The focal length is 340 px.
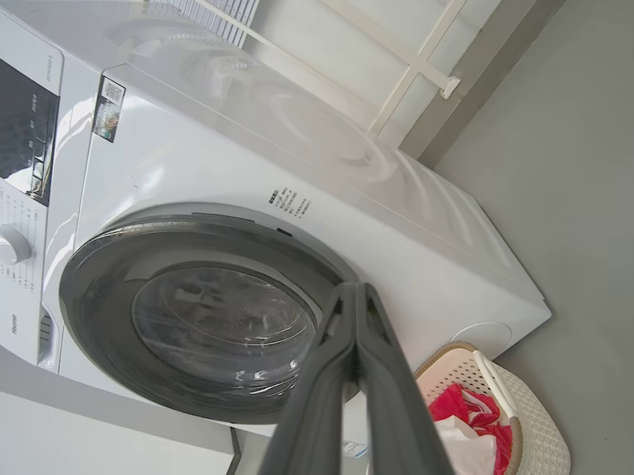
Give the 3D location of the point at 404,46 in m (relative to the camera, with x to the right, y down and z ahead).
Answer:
(0.254, -0.569, 0.982)

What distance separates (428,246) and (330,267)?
0.13m

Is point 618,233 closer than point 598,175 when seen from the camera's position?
Yes

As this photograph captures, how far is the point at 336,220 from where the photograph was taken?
0.42 m

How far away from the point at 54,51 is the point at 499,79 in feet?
3.54

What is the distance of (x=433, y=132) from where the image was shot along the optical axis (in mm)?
1012

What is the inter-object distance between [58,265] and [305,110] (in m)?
0.44

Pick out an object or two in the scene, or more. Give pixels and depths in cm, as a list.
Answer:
- control panel (22, 138): 40.1 cm

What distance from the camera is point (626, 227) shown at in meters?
0.46

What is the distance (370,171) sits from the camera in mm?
532

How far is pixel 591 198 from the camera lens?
53.5 centimetres

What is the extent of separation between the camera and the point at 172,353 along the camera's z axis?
0.60 m

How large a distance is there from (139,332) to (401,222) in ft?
1.45

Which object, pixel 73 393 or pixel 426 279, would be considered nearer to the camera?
pixel 426 279

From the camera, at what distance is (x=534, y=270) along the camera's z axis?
0.58 m

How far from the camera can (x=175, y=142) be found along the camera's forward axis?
37.7 cm

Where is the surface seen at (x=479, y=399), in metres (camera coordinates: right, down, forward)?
(0.252, 0.253, 0.510)

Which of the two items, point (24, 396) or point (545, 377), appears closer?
point (545, 377)
